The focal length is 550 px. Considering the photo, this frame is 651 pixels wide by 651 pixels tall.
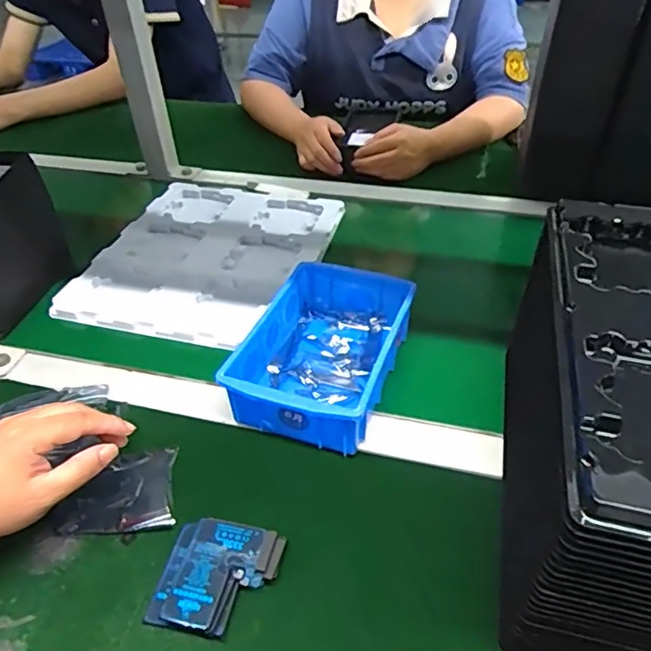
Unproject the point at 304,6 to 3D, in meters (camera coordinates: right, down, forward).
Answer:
(-0.040, -0.596, 1.034)

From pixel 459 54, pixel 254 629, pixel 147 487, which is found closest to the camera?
pixel 254 629

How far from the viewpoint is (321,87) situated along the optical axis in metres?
1.100

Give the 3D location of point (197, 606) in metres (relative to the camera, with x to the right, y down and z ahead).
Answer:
(-0.088, 0.192, 0.377)

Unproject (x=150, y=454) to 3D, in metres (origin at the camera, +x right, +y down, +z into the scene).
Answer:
(-0.156, 0.115, 0.492)

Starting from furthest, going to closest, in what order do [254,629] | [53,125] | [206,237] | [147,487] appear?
[53,125] > [206,237] > [147,487] > [254,629]

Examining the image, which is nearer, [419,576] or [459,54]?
[419,576]

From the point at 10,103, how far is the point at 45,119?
6.9 cm

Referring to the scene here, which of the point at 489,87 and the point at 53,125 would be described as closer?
the point at 489,87

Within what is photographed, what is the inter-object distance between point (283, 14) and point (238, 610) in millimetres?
1032

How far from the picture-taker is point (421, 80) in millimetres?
1045

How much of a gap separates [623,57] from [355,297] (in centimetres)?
46.5

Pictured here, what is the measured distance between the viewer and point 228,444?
0.498 meters

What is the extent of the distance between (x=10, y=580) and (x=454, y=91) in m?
1.006

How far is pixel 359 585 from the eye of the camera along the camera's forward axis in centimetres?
40.2

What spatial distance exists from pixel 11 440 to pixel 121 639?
15.6 cm

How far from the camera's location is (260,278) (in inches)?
27.23

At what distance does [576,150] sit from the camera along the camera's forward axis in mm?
784

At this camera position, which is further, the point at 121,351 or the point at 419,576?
the point at 121,351

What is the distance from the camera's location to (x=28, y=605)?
40.1 cm

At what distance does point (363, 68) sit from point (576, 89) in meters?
0.447

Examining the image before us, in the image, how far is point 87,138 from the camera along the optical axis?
1.196 m

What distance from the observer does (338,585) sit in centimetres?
40.1
